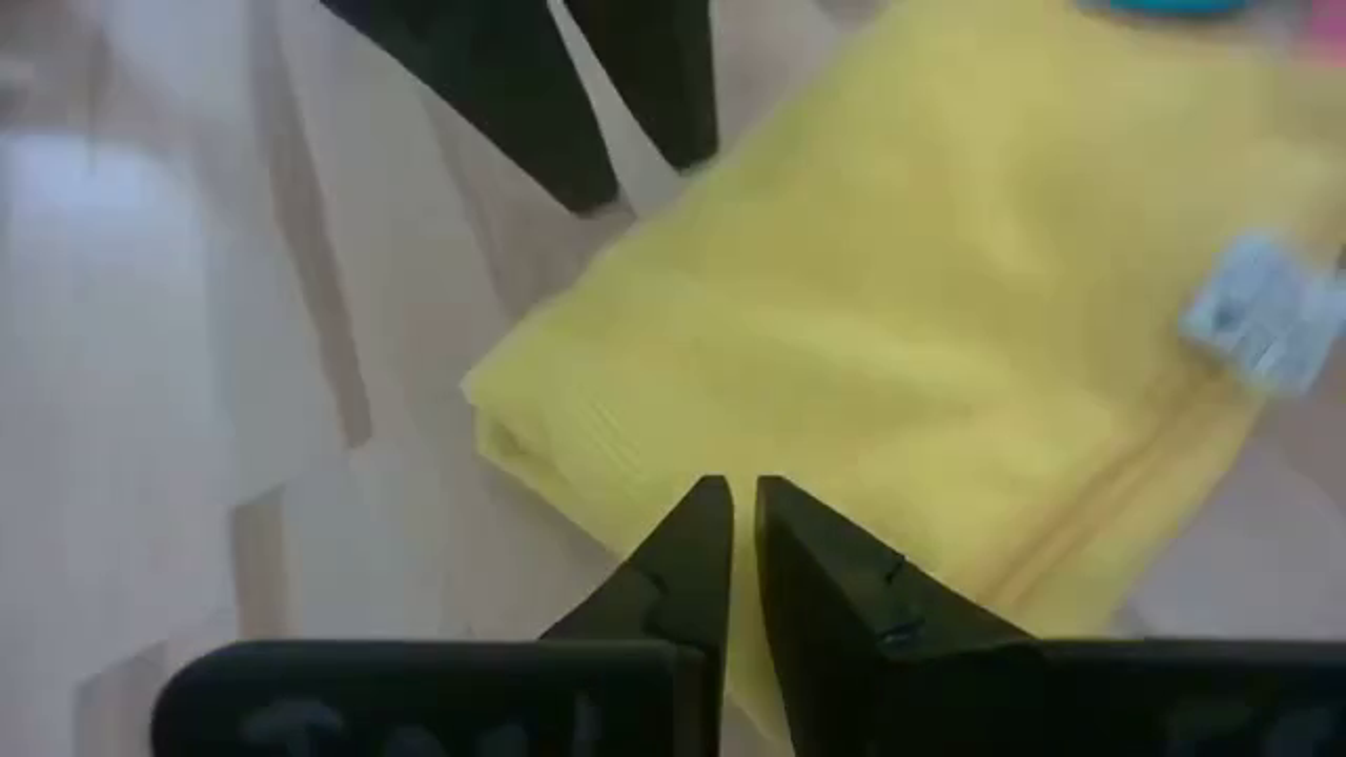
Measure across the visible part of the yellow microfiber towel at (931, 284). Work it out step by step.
Actual size ~ 13.1 cm
Edge pixels: (768, 121), (1175, 529)
Size in pixels = sqrt((1175 - 768)**2 + (529 - 121)**2) = 576 px
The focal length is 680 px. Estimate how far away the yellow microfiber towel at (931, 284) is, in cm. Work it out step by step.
Depth = focal length * actual size / size in pixels = 680 * 13.1 / 576 = 15.5 cm
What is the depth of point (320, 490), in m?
0.173
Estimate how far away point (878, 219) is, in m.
0.162
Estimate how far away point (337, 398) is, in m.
0.186
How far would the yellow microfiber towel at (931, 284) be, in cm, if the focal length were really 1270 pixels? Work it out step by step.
Depth = focal length * actual size / size in pixels = 1270 * 13.1 / 576 = 28.9 cm
